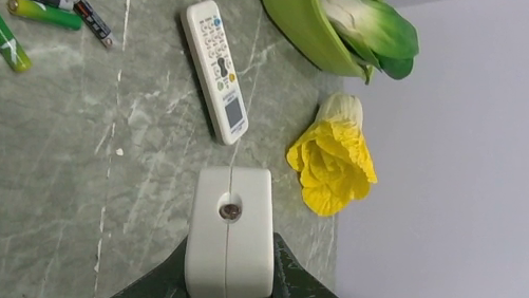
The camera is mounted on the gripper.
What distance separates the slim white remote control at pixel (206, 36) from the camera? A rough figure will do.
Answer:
approximately 369 mm
